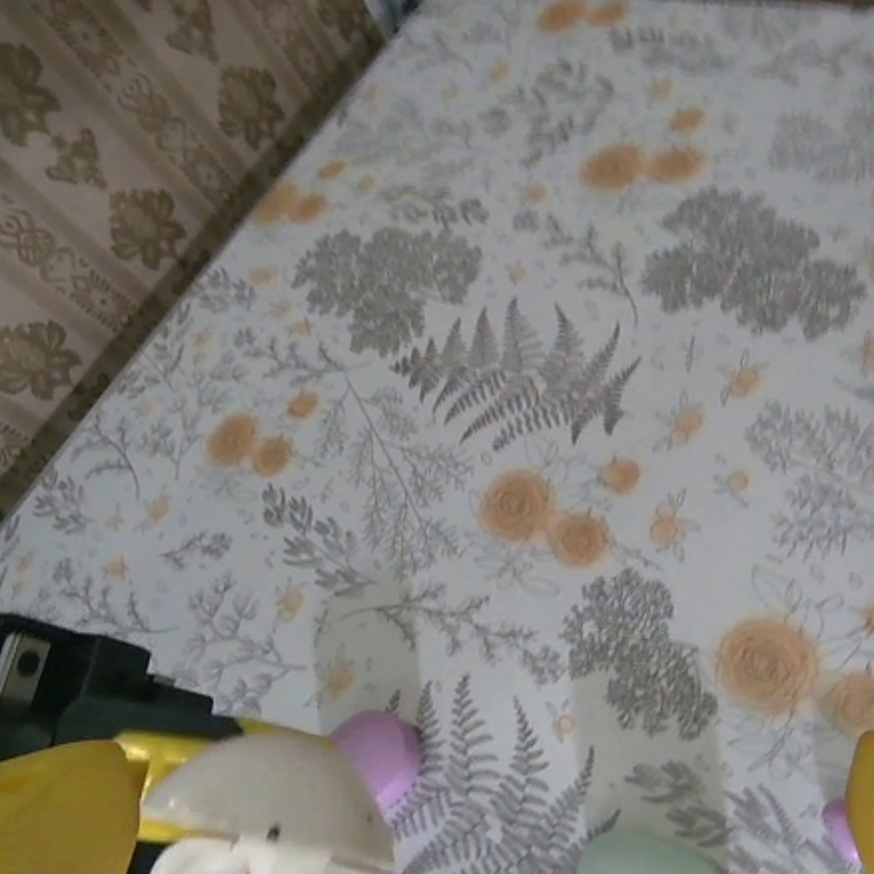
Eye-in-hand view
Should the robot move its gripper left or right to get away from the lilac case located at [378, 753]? right
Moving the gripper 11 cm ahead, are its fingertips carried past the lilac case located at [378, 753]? no
